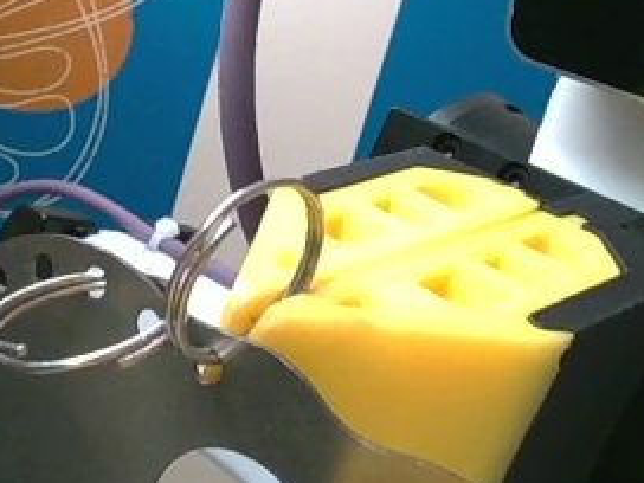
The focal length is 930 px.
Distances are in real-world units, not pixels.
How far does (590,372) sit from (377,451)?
0.035m

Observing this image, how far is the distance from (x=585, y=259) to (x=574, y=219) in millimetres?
15

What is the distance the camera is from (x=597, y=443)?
13.9cm

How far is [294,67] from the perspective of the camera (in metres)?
0.720

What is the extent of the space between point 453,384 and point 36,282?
54mm

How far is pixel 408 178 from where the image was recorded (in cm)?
15.1

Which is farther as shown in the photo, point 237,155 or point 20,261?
point 237,155

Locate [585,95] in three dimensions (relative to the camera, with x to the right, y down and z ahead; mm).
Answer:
(51, -28, 182)

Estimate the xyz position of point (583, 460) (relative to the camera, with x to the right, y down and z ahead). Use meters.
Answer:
(0.039, 0.032, 0.138)

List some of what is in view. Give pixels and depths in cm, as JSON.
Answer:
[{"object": "flat grey metal plate", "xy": [36, 460], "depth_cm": 11.5}]

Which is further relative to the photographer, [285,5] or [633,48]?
[285,5]

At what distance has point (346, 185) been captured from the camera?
144 mm

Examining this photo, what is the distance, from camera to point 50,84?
721mm

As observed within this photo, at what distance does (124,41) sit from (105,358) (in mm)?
641

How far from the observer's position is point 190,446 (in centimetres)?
11.0

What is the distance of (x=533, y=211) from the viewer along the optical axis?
150mm

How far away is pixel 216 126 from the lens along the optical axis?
728mm

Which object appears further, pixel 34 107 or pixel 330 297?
pixel 34 107
